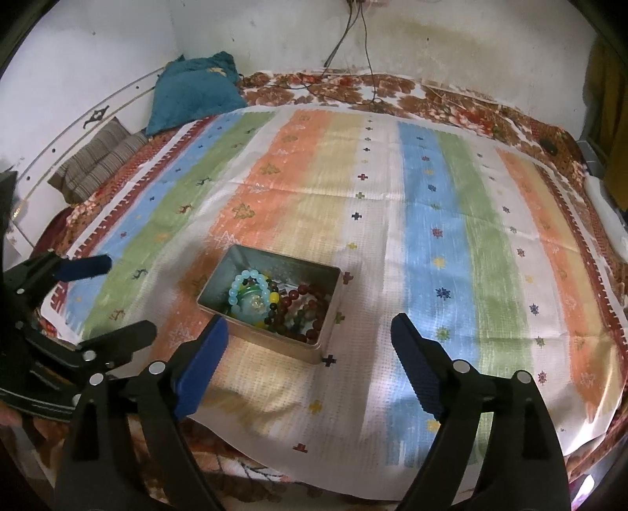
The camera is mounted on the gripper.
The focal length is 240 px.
**Question:** I want the one farther from the camera, the surface at (280,199) or the surface at (403,263).
**Answer:** the surface at (280,199)

**Question:** Give me the range from the camera to the surface at (477,190). [centimeters]
**Answer:** approximately 41.9 cm

**Question:** From the camera's viewpoint, is the surface at (193,123) closer in than the surface at (185,272)?
**Answer:** no

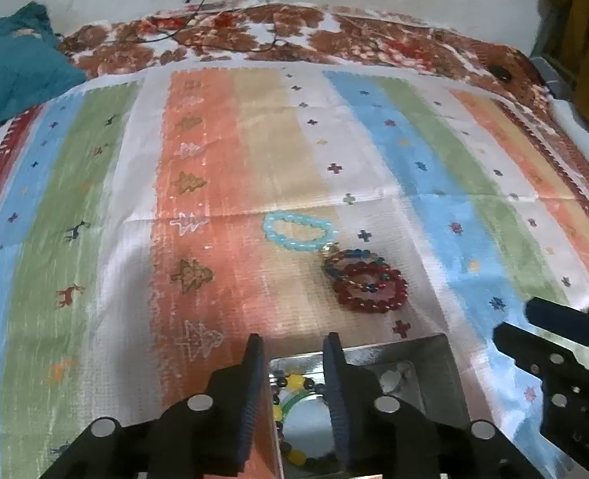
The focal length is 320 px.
**Question:** I want the one farther from the camera, the surface at (90,146) or the surface at (210,280).
**Answer:** the surface at (90,146)

**Question:** Give me the range from the camera to the surface at (226,231). [centimeters]
**Answer:** approximately 33.5 cm

**Question:** From the camera's viewpoint, is the surface at (92,306) closer in than the surface at (462,144)?
**Answer:** yes

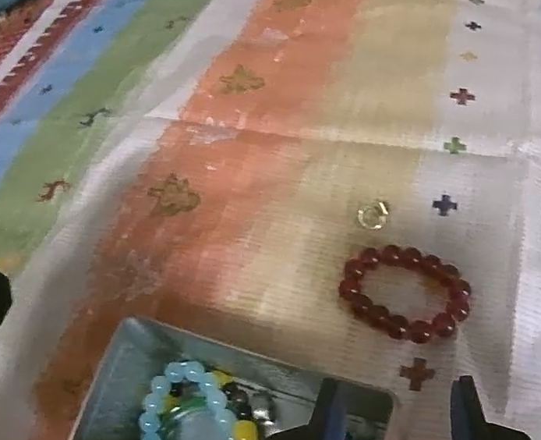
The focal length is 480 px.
**Question:** I want the one farther from the camera, the surface at (51,34) or the surface at (446,422).
**Answer:** the surface at (51,34)

**Question:** Give me the range from the camera to the surface at (494,249). [centimeters]
**Answer:** approximately 26.6 cm

**Question:** From the camera's viewpoint, is the surface at (157,345) closer in than the surface at (69,110)?
**Answer:** yes

